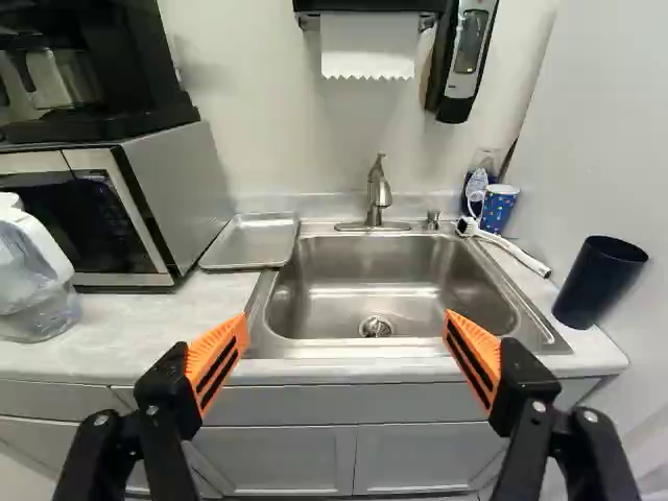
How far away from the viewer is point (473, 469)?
73.5 centimetres

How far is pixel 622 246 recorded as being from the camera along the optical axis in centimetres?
43.0

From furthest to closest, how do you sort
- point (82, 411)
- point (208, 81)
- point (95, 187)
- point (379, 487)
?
point (379, 487) > point (208, 81) > point (82, 411) > point (95, 187)

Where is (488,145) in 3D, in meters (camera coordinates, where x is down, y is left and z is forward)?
(-0.368, -0.466, 0.796)

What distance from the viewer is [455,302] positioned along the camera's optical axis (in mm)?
781

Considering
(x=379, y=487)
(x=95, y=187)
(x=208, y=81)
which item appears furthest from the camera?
(x=379, y=487)

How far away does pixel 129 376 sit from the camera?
0.42 meters

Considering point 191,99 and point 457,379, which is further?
point 191,99

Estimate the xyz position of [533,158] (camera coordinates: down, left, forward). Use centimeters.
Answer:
(-27.7, -51.4, 66.8)

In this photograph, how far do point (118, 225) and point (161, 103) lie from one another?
0.28 metres

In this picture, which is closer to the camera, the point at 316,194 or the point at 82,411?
the point at 82,411

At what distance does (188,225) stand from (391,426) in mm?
655

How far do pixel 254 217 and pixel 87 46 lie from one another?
0.53 meters

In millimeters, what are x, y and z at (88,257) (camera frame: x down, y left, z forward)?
(-7, 538, 514)

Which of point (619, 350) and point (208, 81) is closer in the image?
point (619, 350)

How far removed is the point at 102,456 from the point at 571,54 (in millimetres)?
924

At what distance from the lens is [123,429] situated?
0.10m

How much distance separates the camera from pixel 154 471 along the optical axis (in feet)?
0.27

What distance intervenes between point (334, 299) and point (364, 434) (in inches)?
15.65

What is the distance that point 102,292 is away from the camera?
0.58 meters

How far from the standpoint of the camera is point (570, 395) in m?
0.48

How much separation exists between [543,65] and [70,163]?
1.05 meters

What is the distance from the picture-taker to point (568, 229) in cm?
56.0
